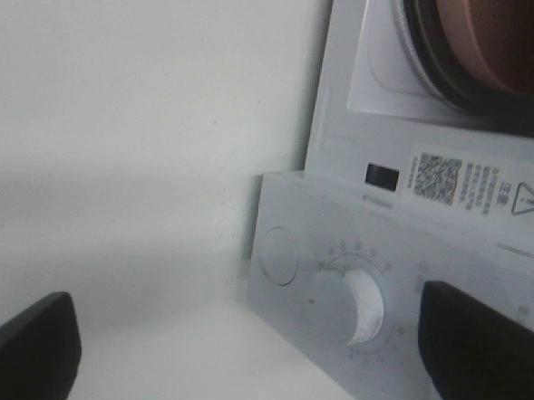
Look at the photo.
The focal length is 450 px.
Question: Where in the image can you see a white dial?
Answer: 357,307

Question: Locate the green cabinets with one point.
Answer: not in view

